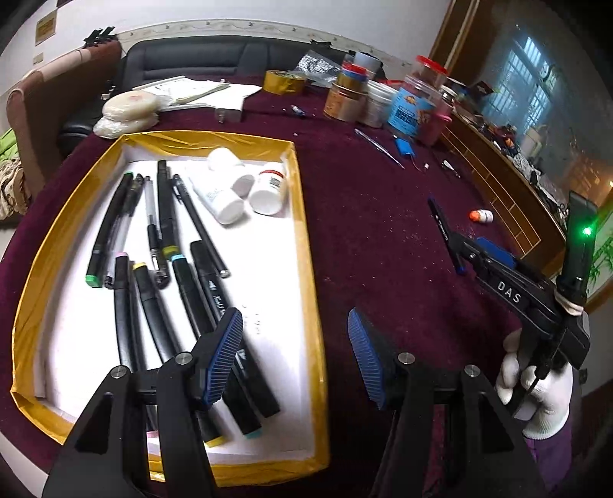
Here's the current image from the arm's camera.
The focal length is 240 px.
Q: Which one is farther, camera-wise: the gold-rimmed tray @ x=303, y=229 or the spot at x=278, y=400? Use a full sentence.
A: Of the two, the gold-rimmed tray @ x=303, y=229 and the spot at x=278, y=400, the farther is the gold-rimmed tray @ x=303, y=229.
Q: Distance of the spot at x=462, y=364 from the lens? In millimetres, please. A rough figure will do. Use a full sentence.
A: From the viewpoint of this photo, the spot at x=462, y=364 is 183 millimeters away.
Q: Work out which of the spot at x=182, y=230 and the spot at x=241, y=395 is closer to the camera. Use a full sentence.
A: Of the spot at x=182, y=230 and the spot at x=241, y=395, the shallower in depth is the spot at x=241, y=395.
